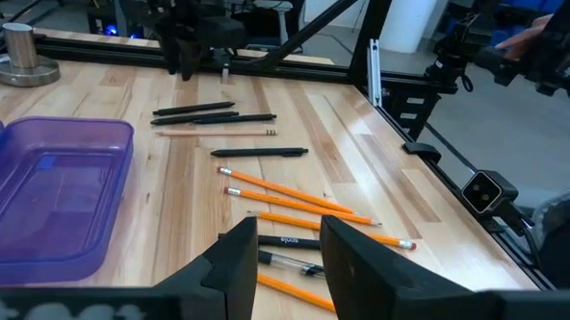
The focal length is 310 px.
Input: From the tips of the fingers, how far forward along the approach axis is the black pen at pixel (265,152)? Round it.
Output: 33 cm
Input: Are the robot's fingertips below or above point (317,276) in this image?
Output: Above
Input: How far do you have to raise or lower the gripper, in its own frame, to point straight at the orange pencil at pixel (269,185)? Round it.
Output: 9 cm down
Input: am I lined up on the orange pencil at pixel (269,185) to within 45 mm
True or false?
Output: False
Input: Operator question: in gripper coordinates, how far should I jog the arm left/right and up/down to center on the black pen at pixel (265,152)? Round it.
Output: 1 cm left; 6 cm down
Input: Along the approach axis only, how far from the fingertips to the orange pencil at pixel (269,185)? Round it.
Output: 27 cm
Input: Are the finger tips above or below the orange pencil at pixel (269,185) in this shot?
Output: Below
